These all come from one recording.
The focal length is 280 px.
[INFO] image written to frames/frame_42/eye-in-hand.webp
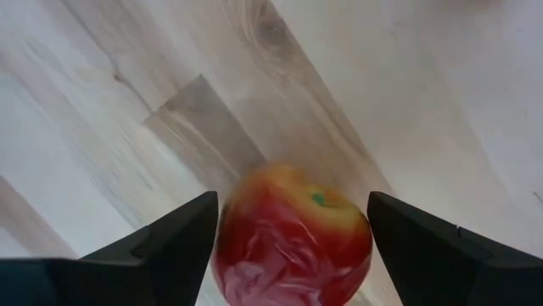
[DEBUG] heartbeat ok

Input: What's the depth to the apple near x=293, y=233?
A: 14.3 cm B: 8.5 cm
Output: B
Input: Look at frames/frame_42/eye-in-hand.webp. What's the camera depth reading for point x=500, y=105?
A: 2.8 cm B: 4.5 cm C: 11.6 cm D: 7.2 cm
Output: C
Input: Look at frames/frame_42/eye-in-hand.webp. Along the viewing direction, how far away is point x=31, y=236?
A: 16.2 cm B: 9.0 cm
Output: A
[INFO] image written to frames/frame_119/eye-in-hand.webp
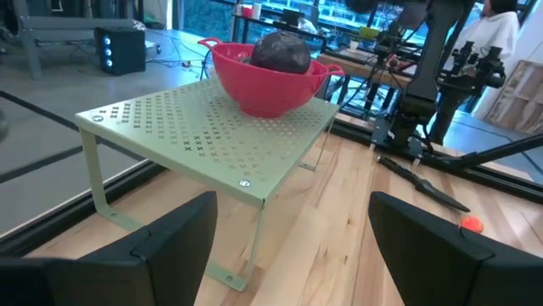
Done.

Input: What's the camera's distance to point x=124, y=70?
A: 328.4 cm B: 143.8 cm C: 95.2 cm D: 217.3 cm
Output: A
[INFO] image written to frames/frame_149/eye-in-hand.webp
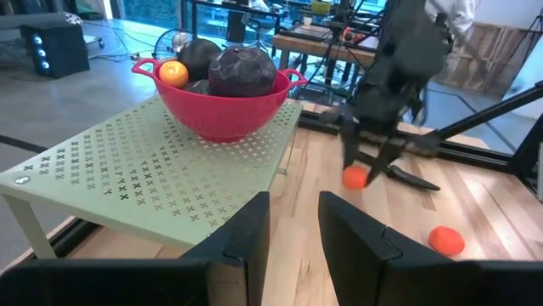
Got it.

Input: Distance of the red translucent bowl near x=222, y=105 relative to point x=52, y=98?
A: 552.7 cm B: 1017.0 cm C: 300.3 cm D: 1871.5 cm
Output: C
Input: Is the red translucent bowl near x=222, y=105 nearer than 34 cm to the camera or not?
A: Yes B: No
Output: A
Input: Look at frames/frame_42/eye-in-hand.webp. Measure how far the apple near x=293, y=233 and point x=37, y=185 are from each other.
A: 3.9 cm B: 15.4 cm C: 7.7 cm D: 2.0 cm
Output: B
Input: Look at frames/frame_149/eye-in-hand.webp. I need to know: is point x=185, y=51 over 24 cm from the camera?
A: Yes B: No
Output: A
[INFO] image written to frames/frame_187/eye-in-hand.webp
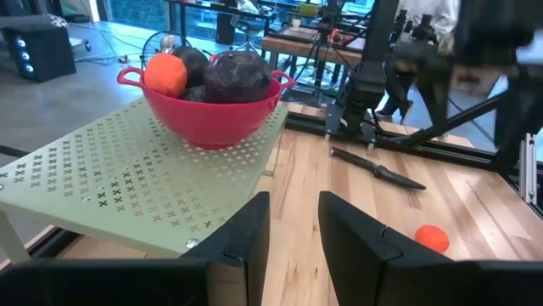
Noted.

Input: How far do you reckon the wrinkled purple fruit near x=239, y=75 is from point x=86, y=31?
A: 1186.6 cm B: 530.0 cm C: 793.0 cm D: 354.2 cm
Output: B
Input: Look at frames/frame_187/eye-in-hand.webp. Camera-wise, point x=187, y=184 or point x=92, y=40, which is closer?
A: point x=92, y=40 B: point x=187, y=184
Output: B
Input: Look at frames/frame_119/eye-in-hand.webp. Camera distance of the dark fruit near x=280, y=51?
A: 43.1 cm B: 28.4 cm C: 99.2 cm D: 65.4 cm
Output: B
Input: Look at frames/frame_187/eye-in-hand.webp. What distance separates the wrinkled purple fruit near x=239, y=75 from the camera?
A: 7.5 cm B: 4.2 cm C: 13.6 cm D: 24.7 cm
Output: D
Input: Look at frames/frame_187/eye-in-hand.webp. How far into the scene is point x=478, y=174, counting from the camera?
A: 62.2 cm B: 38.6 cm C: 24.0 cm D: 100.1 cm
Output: A
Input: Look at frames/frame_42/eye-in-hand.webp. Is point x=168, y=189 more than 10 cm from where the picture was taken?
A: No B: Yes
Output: B
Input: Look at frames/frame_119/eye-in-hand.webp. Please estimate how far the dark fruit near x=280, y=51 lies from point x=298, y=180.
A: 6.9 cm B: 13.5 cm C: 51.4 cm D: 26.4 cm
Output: D
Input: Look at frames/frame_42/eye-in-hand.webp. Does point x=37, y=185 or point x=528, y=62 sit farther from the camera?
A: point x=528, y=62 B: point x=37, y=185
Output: B
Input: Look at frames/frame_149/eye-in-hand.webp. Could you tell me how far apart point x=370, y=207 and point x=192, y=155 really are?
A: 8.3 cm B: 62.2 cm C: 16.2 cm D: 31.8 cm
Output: D
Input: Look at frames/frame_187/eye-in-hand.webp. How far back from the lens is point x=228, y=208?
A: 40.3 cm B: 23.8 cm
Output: B
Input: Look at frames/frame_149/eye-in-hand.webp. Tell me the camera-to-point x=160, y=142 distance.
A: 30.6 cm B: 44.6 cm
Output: A
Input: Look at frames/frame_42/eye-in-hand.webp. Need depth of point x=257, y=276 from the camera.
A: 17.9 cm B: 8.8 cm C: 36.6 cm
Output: B
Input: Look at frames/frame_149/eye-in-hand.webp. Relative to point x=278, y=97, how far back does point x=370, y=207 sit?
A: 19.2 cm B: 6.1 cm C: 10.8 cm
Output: A
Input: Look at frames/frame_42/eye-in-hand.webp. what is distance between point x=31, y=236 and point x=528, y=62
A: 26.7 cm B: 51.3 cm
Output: A
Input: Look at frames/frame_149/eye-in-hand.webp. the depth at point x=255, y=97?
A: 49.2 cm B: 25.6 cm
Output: B
